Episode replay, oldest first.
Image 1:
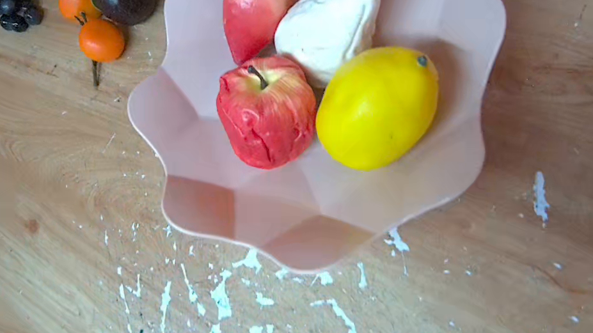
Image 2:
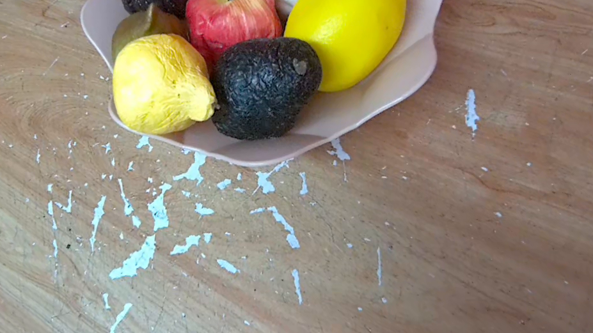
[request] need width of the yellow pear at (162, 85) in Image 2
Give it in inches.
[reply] 2.1
